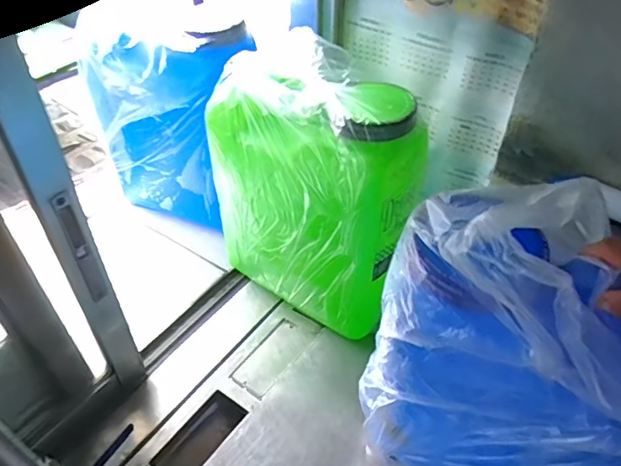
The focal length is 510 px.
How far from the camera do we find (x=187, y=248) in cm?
102.6

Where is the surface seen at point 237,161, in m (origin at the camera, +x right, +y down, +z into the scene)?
(-0.109, -0.108, 0.761)

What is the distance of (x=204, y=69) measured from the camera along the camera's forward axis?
0.797m

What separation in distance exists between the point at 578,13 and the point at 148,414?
2.775 ft

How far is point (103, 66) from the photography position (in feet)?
2.719

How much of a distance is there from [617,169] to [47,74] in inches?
60.99

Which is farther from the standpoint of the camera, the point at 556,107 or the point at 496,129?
the point at 496,129

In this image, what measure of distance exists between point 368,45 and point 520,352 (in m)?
0.625

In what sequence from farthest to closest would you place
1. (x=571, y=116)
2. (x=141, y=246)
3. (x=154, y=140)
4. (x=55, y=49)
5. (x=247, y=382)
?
(x=55, y=49), (x=141, y=246), (x=154, y=140), (x=247, y=382), (x=571, y=116)

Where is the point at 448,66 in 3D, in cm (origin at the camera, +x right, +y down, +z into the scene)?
(21.5, -26.0, 79.2)

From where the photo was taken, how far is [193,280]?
3.179 ft

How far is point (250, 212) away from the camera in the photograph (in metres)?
0.799

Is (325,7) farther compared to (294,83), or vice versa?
(325,7)

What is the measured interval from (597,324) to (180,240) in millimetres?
811

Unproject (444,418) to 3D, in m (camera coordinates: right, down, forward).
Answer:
(0.135, 0.186, 0.511)

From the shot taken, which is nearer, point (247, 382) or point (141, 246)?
point (247, 382)

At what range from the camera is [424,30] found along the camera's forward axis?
791 mm

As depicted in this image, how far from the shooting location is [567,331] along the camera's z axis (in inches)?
15.38

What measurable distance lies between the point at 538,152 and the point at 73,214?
2.101 ft

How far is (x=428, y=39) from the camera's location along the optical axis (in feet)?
2.604

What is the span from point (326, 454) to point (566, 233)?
1.509 feet

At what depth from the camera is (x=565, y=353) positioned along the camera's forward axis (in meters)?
0.394

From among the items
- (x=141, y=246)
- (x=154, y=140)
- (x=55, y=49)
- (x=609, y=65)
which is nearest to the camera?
(x=609, y=65)
